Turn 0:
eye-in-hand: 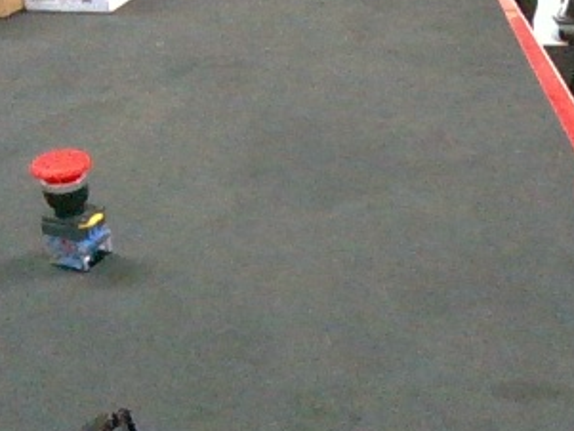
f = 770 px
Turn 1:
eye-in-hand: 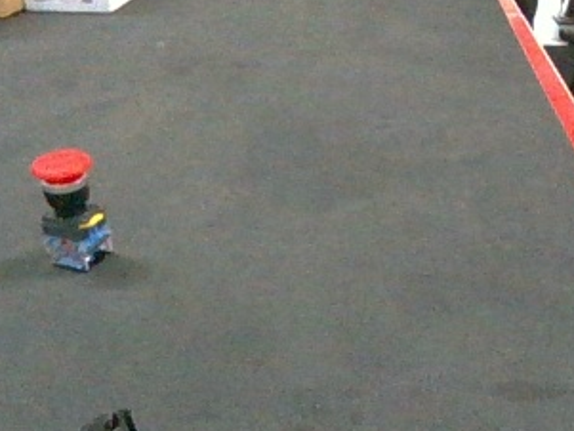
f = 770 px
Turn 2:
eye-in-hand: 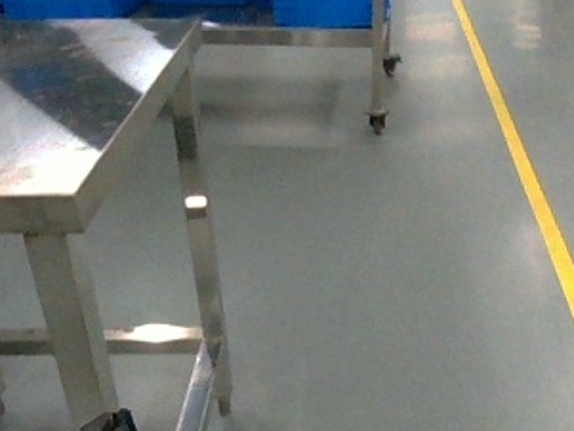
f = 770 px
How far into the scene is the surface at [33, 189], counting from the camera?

Approximately 682 millimeters.

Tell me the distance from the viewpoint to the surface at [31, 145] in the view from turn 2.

Approximately 780 millimeters.

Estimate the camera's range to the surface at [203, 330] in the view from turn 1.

Approximately 488 millimeters.

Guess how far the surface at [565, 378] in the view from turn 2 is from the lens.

Approximately 1607 millimeters.

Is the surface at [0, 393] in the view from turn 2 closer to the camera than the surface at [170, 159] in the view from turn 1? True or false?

False.

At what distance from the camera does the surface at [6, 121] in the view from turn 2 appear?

Approximately 849 millimeters.

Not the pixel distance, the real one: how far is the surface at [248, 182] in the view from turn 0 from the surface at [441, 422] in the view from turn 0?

Approximately 339 millimeters.

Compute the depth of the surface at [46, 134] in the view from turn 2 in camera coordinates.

Approximately 807 millimeters.

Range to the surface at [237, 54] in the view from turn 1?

Approximately 1031 millimeters.

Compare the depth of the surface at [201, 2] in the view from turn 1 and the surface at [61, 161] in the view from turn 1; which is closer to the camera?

The surface at [61, 161] in the view from turn 1.

